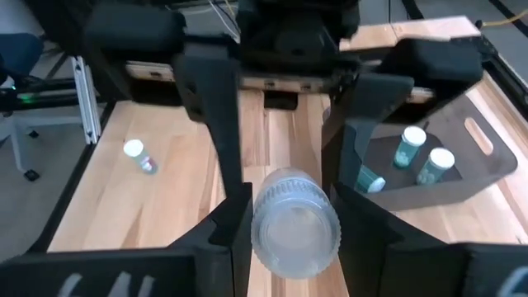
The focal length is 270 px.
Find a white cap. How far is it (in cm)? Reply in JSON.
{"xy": [415, 136], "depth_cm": 34.1}
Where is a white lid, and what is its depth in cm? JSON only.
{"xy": [133, 148], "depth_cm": 38.3}
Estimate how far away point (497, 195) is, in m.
0.35
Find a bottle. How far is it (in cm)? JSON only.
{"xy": [295, 228], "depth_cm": 8.7}
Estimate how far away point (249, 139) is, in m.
0.45
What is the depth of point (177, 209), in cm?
38.1
